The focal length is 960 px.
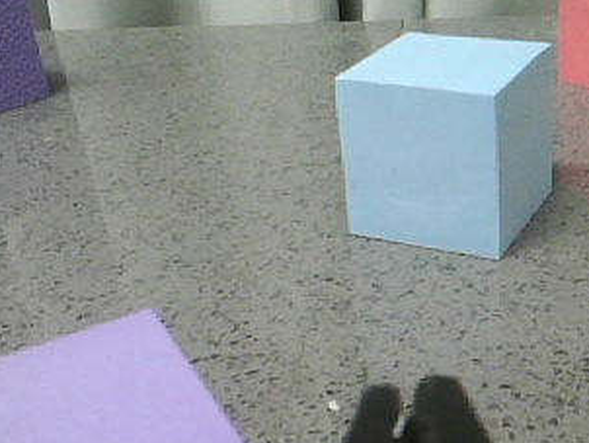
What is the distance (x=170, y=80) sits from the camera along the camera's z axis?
1.780 ft

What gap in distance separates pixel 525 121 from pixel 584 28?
154 millimetres

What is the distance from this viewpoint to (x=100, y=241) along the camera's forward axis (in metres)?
0.37

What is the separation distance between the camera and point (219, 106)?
49.8 centimetres

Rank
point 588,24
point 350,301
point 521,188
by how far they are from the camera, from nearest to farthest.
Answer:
point 350,301
point 521,188
point 588,24

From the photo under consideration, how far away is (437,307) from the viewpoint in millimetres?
305

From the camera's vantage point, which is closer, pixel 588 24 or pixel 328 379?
pixel 328 379

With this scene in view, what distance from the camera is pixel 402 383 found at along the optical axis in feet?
0.89

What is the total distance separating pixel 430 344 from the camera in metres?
0.29

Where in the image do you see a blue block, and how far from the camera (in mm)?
[445, 143], 319 mm

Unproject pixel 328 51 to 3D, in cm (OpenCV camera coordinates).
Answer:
(2.0, -10.1, 57.0)

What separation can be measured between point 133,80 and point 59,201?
0.16m

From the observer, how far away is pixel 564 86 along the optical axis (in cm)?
47.6

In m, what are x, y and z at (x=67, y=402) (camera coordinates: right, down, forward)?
(-0.040, 0.032, 0.178)

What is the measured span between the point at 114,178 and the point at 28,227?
1.92 inches

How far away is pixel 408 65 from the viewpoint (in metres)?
0.34

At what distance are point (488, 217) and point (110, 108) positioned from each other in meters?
0.25

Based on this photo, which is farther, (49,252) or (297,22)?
(297,22)
